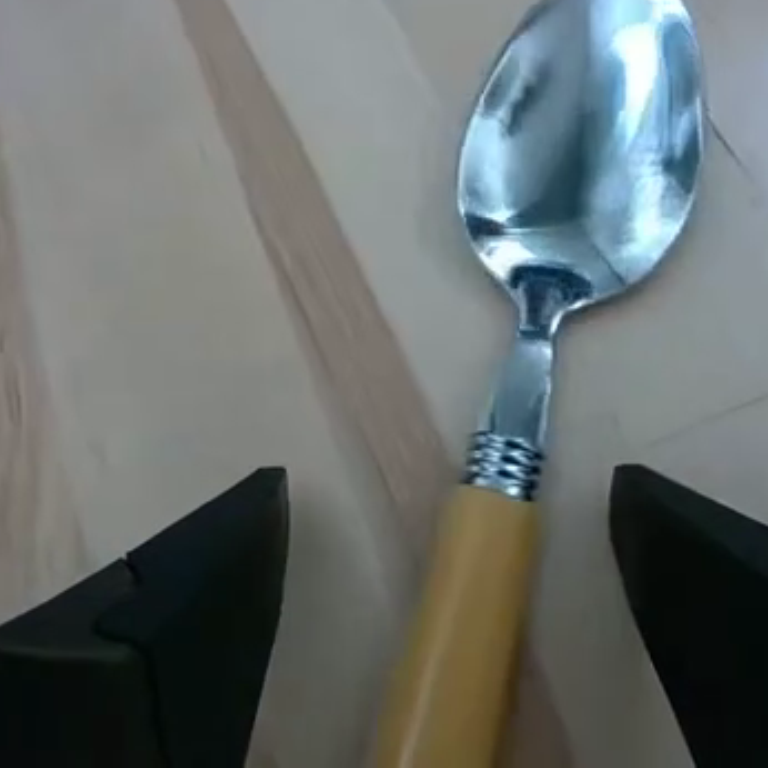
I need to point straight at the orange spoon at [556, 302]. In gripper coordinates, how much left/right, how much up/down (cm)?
Move the gripper 2 cm to the right and 3 cm up.
